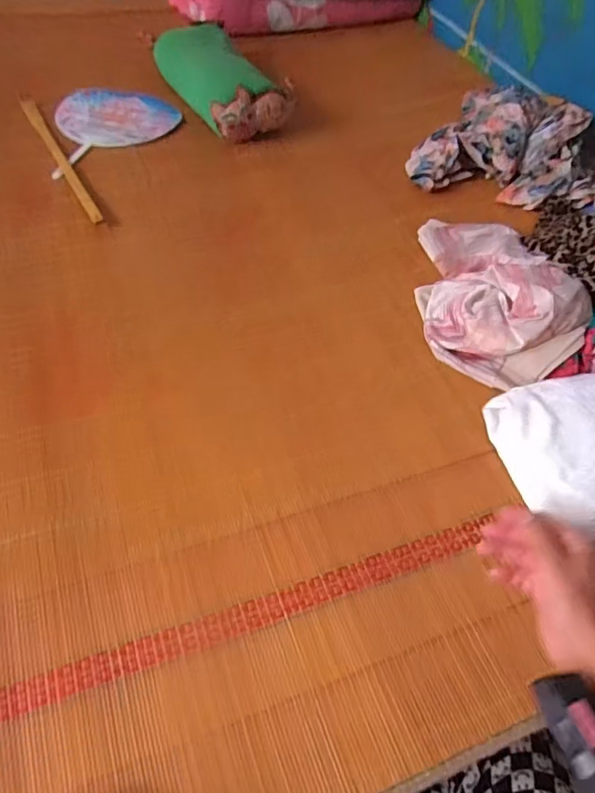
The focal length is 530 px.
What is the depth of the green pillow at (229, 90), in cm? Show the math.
Endpoints: (163, 32), (276, 131)
Physical span ≈ 29.7 cm
Span in pixels = √((276 - 163)² + (131 - 32)²) = 150 px
Depth = focal length × physical span / span in pixels = 530 × 29.7 / 150 = 104.9 cm
